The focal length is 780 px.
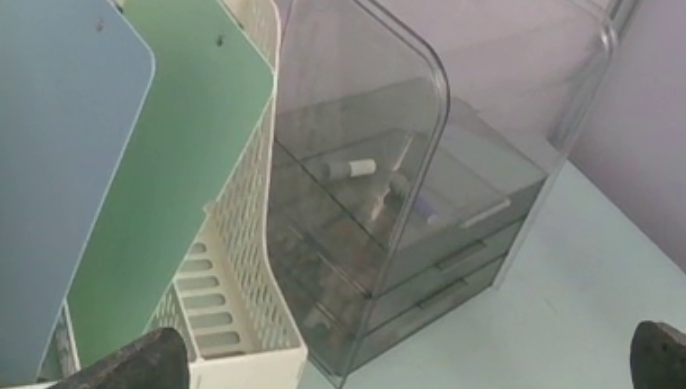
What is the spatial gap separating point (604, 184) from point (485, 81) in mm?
650

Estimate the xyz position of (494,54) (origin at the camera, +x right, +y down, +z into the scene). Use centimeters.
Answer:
(10.8, -9.8, 54.8)

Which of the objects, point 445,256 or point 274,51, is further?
point 445,256

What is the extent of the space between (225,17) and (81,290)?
0.806ft

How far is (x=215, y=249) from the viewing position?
2.498ft

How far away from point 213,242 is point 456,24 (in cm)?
33.6

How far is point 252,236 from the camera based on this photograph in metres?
0.684

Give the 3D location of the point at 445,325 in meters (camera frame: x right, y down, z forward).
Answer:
(0.105, 0.133, 0.777)

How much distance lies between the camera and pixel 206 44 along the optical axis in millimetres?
529

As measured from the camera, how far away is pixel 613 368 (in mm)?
787

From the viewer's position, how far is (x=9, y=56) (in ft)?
1.892

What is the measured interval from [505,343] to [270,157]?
12.53 inches

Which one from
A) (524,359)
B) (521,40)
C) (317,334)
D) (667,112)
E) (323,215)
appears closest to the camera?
(521,40)

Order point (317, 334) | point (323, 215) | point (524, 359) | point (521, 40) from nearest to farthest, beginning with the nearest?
point (521, 40), point (323, 215), point (317, 334), point (524, 359)

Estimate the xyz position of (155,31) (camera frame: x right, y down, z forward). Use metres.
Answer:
(-0.134, -0.118, 0.585)

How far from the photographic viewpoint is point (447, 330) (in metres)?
0.772

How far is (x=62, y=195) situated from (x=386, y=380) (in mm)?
333

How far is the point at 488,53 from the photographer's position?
548 millimetres

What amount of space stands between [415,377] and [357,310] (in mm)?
120

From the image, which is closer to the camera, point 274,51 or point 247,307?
point 274,51

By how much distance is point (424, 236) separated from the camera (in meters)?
0.614

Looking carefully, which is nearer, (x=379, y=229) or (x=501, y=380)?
(x=379, y=229)

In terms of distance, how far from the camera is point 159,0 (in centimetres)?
58.8
